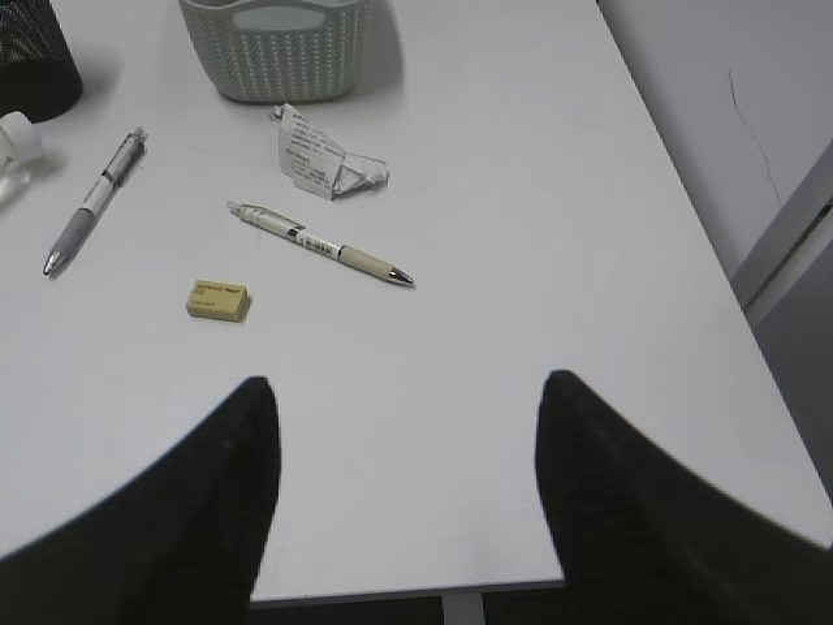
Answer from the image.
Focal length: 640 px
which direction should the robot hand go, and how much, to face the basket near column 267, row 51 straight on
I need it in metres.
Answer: 0.101 left, 0.036 up
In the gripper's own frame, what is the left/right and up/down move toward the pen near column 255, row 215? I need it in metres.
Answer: 0.103 left, 0.065 down
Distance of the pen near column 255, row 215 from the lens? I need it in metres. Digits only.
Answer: 0.446
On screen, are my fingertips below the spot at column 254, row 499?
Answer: no
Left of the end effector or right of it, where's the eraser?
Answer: left
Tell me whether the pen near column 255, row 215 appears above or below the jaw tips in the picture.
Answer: above
